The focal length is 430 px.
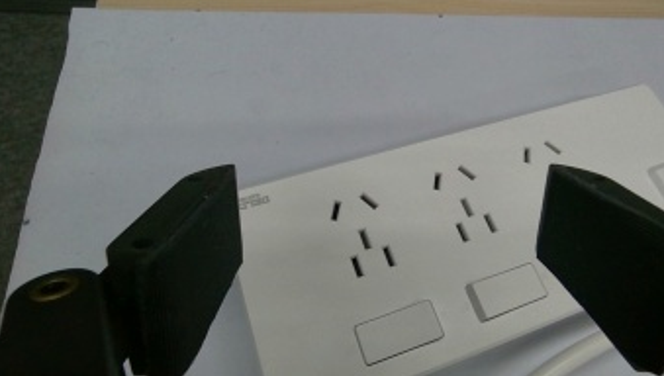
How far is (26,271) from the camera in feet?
0.57

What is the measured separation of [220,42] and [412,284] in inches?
6.38

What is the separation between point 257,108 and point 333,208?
0.08 m

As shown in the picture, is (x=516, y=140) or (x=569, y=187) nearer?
(x=569, y=187)

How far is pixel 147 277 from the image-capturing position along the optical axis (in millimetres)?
68

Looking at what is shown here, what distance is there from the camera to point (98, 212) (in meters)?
0.19

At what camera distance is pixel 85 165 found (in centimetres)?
19.5

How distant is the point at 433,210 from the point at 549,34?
0.15m

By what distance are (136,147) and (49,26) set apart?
1103mm

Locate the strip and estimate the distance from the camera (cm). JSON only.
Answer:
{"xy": [467, 255], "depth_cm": 15.9}

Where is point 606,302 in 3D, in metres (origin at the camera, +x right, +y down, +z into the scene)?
(0.056, 0.024, 0.083)

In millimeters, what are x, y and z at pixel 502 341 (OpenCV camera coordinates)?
(61, 55, 147)

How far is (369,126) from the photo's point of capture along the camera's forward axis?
0.21 metres

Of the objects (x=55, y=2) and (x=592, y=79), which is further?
(x=55, y=2)

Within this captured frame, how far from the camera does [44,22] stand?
1062mm

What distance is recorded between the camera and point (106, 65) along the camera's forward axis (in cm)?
21.8

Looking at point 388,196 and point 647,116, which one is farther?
point 647,116

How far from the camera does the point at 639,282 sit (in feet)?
0.24
